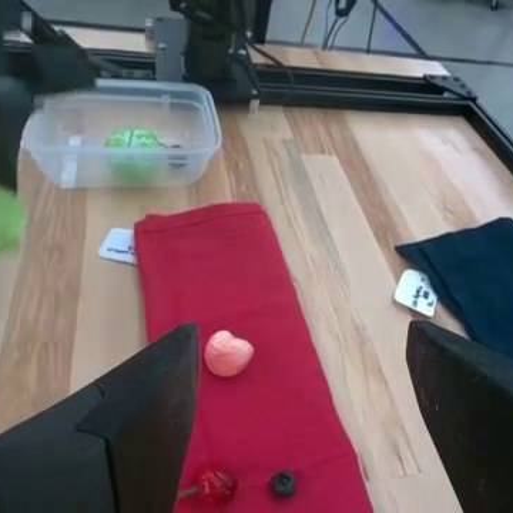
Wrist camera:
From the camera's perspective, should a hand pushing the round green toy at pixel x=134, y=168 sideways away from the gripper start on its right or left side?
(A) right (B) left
(A)
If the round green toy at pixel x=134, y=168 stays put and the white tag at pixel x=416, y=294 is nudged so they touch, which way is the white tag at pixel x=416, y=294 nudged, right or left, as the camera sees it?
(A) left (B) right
(A)
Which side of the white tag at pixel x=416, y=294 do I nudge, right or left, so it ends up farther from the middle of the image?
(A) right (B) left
(B)
